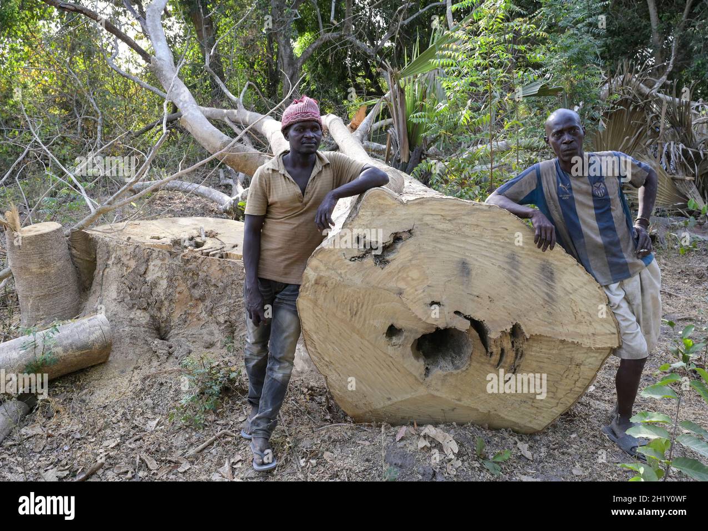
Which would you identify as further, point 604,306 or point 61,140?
point 61,140

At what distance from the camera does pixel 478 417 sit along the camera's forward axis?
2.65 m

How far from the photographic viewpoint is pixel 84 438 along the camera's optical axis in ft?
9.39

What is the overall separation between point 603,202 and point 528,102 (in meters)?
3.08

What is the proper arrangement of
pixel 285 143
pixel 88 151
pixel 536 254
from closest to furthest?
pixel 536 254
pixel 285 143
pixel 88 151

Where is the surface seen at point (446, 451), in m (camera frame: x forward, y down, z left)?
(2.45, 0.90, -0.44)

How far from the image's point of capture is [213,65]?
366 inches

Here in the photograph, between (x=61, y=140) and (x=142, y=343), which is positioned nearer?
(x=142, y=343)

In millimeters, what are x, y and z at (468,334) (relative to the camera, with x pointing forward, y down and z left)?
(2525, 344, -568)

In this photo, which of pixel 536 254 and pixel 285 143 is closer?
pixel 536 254

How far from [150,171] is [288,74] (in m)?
3.57

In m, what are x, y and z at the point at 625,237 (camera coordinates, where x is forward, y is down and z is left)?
(2.47, -0.13, -1.32)

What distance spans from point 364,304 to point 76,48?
7.96 m

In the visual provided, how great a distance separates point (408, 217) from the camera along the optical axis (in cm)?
232

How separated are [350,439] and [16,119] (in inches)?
328

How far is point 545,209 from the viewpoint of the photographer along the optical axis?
2.54 m

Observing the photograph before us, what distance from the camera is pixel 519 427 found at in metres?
2.66

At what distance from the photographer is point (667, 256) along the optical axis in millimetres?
5742

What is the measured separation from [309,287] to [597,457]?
1673mm

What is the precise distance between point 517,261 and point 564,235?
0.37m

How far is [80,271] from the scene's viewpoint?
402 centimetres

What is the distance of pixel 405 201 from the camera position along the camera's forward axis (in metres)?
2.33

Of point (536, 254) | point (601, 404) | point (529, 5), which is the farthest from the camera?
point (529, 5)
